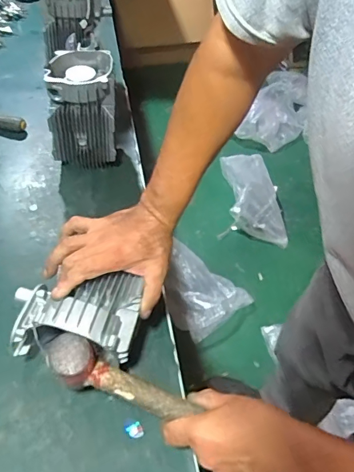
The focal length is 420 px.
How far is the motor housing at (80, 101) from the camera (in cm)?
80.4
